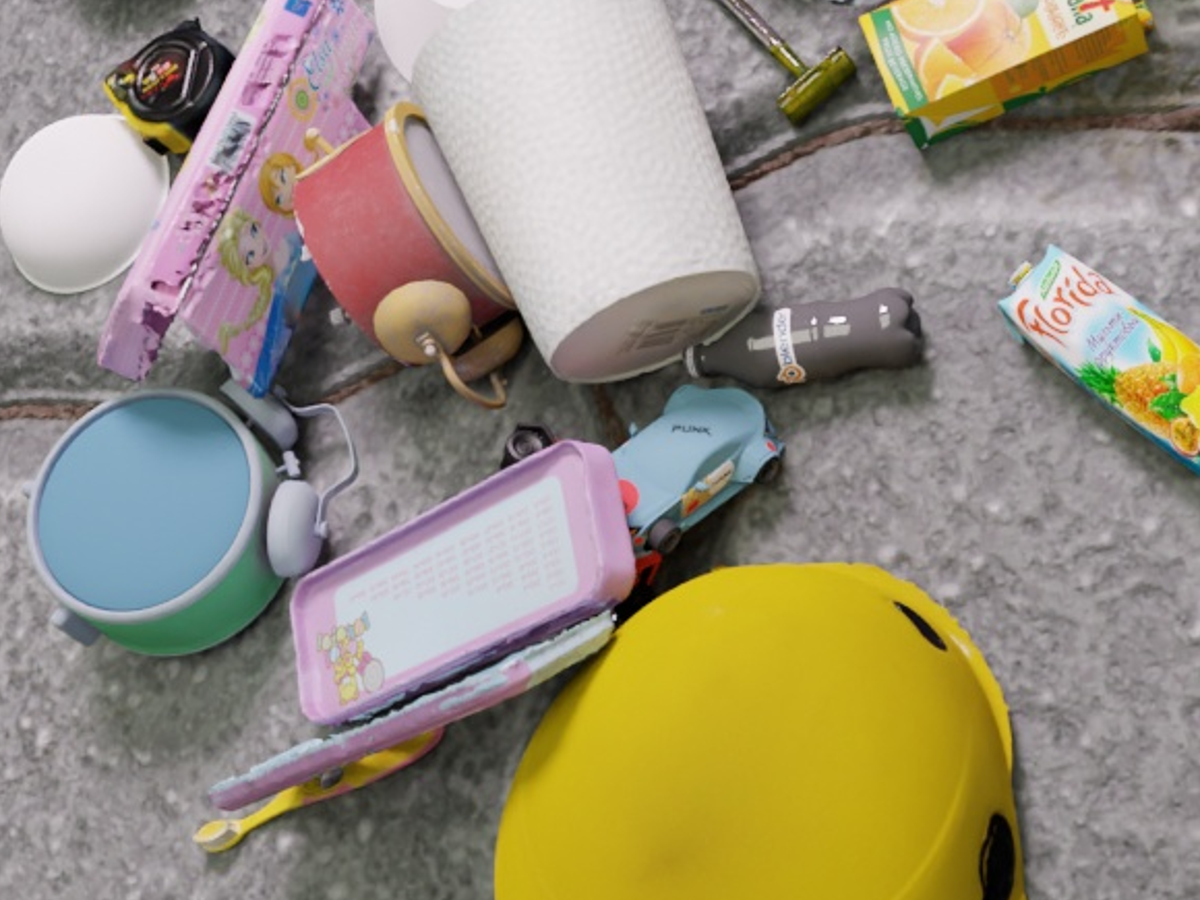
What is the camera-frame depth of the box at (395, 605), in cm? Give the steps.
Opposite edges: (209, 793), (634, 564)
Real size parallel to the image plane ≈ 21.1 cm
Size in the image = √((634 - 209)² + (793 - 564)²) = 483 px
Focal length ≈ 1900 px
Depth = focal length · real size / size in the image = 1900 · 21.1 / 483 = 83.0 cm
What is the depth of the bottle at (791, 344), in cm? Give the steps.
Opposite edges: (686, 361), (920, 323)
Real size parallel to the image plane ≈ 10.9 cm
Size in the image = √((920 - 686)² + (361 - 323)²) = 237 px
Depth = focal length · real size / size in the image = 1900 · 10.9 / 237 = 87.4 cm
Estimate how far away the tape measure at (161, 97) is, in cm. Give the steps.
Opposite edges: (220, 41), (134, 132)
Real size parallel to the image plane ≈ 7.1 cm
Size in the image = √((220 - 134)² + (132 - 41)²) = 125 px
Depth = focal length · real size / size in the image = 1900 · 7.1 / 125 = 107.9 cm
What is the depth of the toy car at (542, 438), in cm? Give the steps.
Opposite edges: (518, 424), (653, 596)
Real size parallel to the image plane ≈ 10.0 cm
Size in the image = √((653 - 518)² + (596 - 424)²) = 219 px
Depth = focal length · real size / size in the image = 1900 · 10.0 / 219 = 86.8 cm
